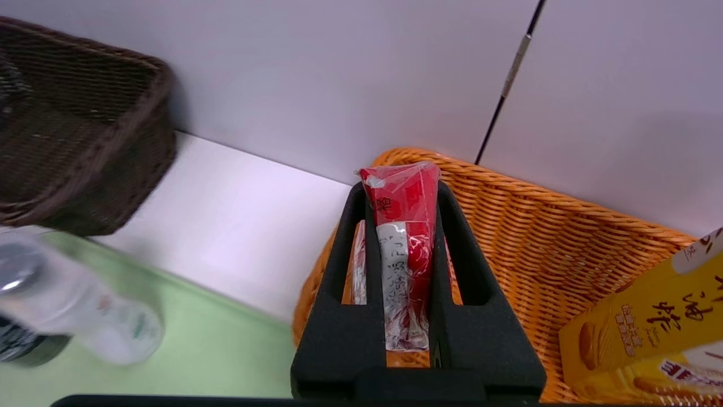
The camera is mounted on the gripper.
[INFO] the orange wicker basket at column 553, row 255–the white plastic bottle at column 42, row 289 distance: 361 mm
